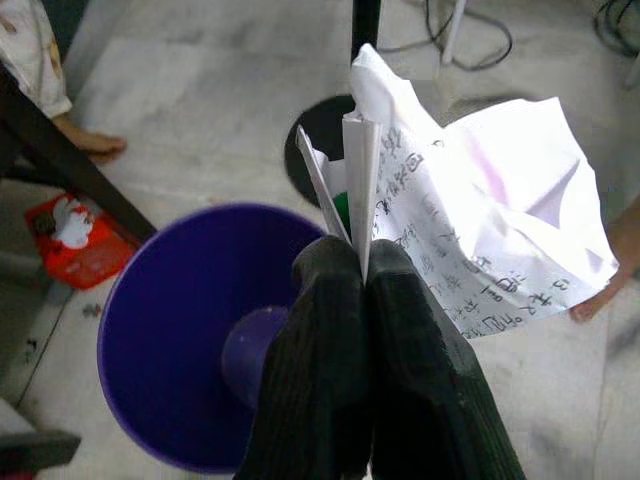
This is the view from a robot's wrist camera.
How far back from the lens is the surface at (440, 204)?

The surface at (440, 204) has a depth from the camera of 10.8 centimetres.

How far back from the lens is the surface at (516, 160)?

The surface at (516, 160) has a depth from the camera of 11.5 centimetres.

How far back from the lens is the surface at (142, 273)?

The surface at (142, 273) has a depth from the camera of 44.2 centimetres.

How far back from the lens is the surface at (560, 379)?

The surface at (560, 379) has a depth from the camera of 66.7 centimetres.

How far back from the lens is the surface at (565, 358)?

The surface at (565, 358) has a depth from the camera of 67.9 centimetres.

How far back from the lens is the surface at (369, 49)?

The surface at (369, 49) has a depth from the camera of 12.1 centimetres.

